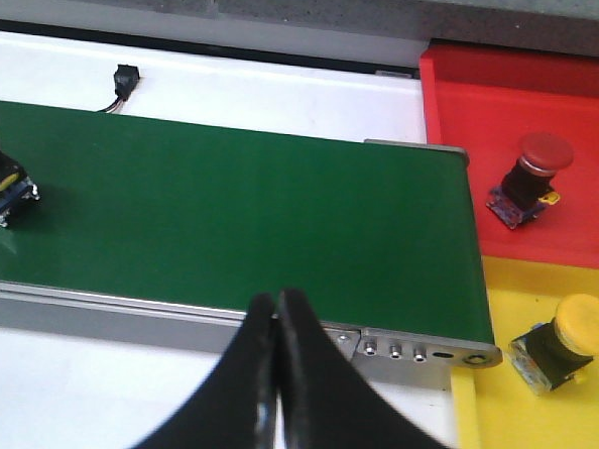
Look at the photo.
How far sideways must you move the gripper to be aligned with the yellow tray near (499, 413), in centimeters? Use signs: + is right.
14.2

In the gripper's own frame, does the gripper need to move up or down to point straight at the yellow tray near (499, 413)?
down

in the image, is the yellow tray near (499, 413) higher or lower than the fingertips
lower

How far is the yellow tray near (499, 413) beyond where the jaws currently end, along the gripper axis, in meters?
0.156

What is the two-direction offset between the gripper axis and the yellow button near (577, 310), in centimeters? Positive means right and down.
17.1, 9.3

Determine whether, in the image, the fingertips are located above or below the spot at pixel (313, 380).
above

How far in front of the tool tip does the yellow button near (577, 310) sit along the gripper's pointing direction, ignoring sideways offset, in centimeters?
15.1

